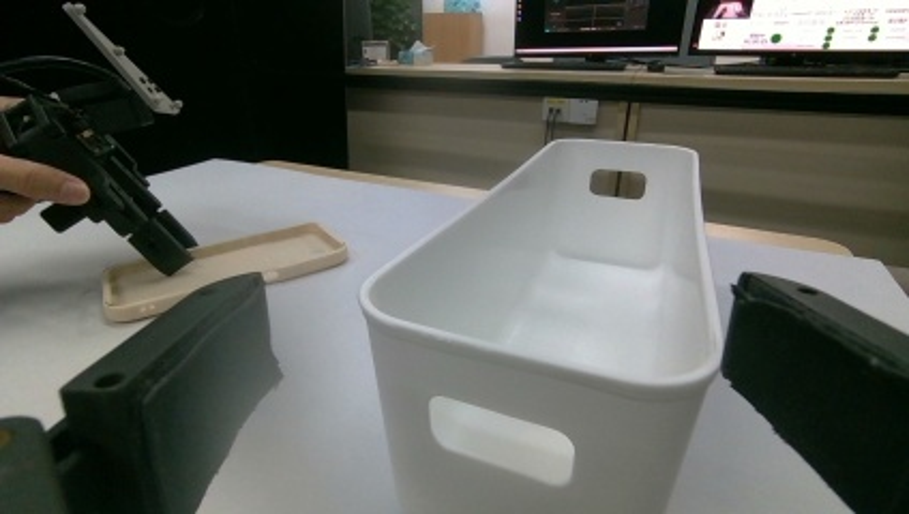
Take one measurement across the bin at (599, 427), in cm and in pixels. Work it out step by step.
True span: about 8.7 cm
Opposite edges: (367, 326), (721, 326)
Apparent span = 721 - 367 = 354 px
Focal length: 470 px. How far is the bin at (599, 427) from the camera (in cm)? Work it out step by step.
Distance = focal length * true span / apparent span = 470 * 8.7 / 354 = 11.6 cm
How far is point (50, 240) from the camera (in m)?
0.426
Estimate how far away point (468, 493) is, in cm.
14.2
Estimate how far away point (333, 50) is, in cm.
138.7
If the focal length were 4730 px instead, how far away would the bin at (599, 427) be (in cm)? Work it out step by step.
Distance = focal length * true span / apparent span = 4730 * 8.7 / 354 = 116.2 cm
